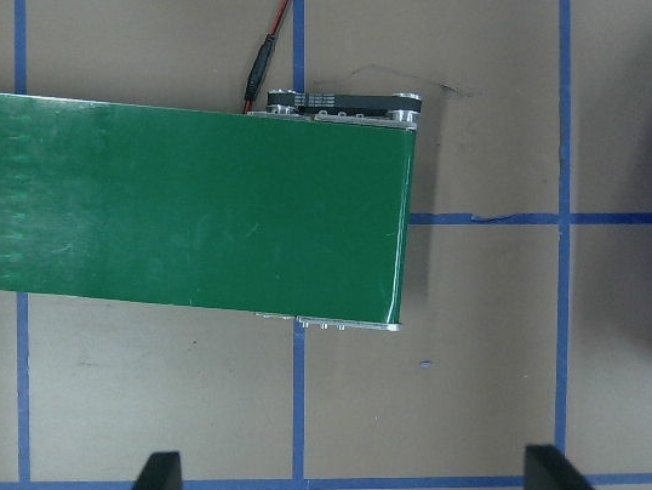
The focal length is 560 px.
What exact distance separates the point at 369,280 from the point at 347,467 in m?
0.188

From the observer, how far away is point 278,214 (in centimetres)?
43.0

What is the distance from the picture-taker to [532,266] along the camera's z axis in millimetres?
510

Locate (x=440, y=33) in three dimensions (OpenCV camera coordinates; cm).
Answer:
(10.1, -18.7, 50.0)

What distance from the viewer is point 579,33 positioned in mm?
506

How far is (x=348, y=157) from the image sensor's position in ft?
1.413

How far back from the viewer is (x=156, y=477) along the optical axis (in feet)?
0.420

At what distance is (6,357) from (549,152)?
516 millimetres

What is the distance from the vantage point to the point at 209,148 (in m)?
0.426

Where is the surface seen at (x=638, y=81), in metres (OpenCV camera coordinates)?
(0.280, -0.147, 0.510)

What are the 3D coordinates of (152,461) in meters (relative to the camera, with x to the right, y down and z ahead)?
(-0.043, 0.053, 0.137)

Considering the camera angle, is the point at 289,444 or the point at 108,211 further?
the point at 289,444

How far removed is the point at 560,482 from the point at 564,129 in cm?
44.4

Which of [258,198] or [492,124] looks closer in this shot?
[258,198]

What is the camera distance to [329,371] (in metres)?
0.502

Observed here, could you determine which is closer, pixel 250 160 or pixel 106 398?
pixel 250 160

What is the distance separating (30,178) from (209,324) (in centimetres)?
18.6

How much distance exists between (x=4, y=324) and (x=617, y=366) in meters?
0.552

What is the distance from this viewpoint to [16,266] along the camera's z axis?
0.423 metres

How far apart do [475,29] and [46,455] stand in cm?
53.7

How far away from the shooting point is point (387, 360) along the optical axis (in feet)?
1.655
